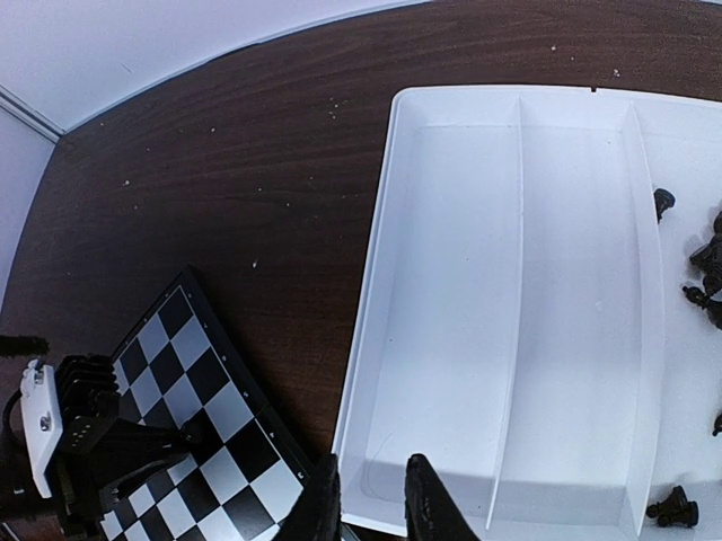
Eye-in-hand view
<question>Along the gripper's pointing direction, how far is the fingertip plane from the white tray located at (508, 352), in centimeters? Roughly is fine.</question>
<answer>About 11 cm, forward only.</answer>
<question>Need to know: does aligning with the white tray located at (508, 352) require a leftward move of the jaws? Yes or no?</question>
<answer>No</answer>
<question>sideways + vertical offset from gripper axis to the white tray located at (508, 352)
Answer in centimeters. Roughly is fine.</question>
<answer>Go 8 cm right and 4 cm down.</answer>
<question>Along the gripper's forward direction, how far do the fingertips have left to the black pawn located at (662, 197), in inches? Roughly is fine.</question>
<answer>About 5 in along the axis.</answer>
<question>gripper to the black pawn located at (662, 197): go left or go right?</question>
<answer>Should be right.</answer>
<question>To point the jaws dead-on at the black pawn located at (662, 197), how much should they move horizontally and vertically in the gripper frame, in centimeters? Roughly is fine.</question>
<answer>Go 18 cm right and 5 cm up.</answer>
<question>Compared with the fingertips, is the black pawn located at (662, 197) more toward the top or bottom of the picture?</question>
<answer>The black pawn located at (662, 197) is closer to the top edge than the fingertips.</answer>
